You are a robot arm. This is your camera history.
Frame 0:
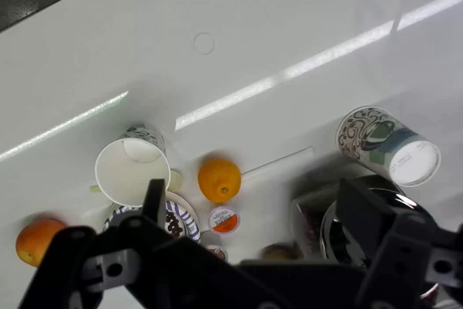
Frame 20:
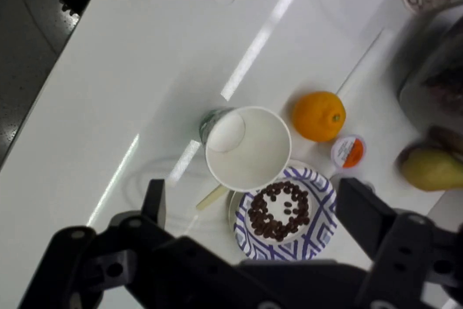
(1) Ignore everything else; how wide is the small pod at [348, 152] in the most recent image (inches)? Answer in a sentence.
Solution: For the small pod at [348, 152] in the most recent image, the width is 1.9 inches.
